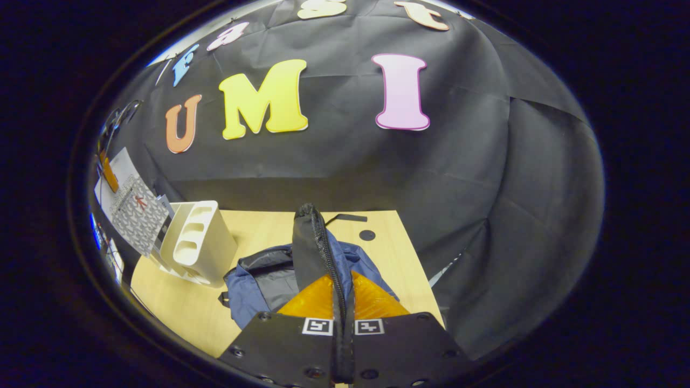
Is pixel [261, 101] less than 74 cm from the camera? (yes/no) yes
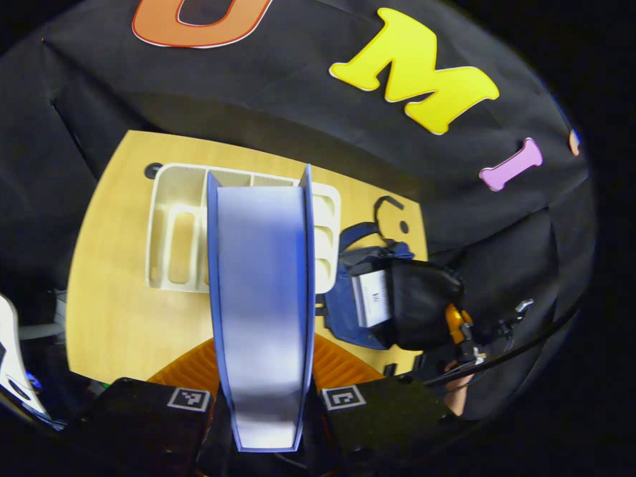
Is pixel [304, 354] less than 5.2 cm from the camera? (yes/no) no
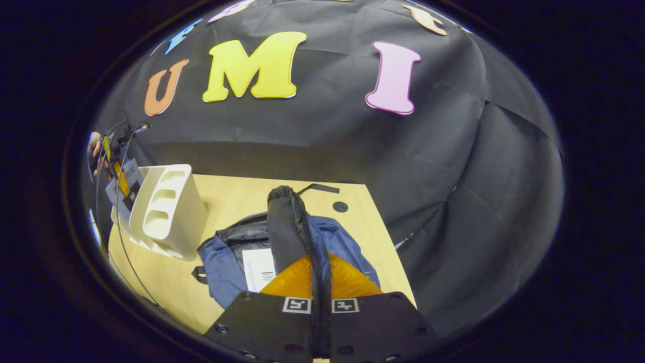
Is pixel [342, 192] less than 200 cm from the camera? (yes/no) yes
